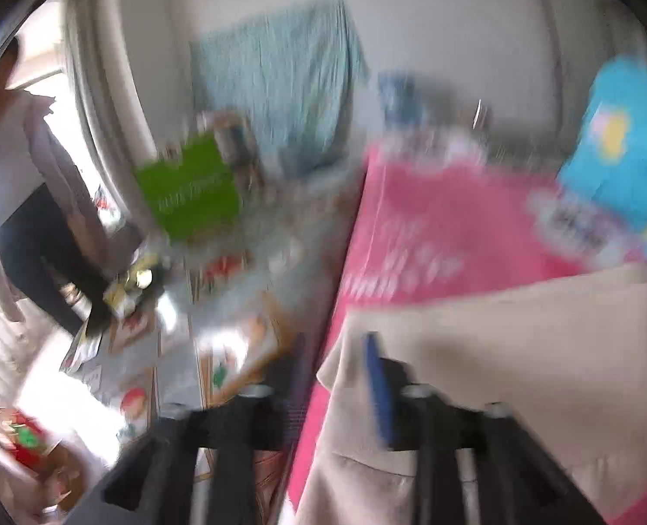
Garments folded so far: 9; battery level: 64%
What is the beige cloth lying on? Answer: A pink bedspread
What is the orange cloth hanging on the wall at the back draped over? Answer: The hanging cloth is blue-green, not orange
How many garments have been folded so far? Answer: 9 garments
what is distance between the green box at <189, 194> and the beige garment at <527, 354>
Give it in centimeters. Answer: Approx. 69.5 cm.
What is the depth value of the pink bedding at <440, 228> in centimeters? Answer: Approx. 33.8 cm.
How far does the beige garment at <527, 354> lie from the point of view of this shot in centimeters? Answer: Approx. 12.8 cm.
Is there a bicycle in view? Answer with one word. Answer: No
